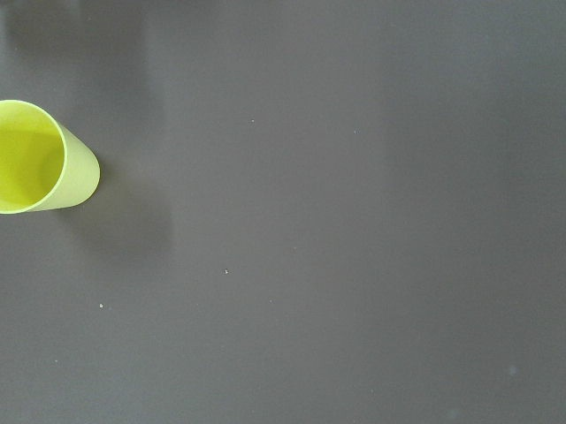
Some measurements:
### Verify: the point at x=60, y=200 has smaller depth from the camera than the point at x=203, y=284. (Y/N)
Y

### At what distance from the camera does the point at x=383, y=249 appear?
~36.0cm

### Please estimate how far the point at x=60, y=200 lies from the point at x=225, y=190.
~12.6cm

### Quick one: depth of the point at x=225, y=190?
~35.6cm

### what is distance of the point at x=254, y=114 to the camera
~36.0cm

### Say how far the point at x=203, y=284 is from the point at x=89, y=365.
~11.6cm

### Depth to the point at x=164, y=316, please.
~34.9cm

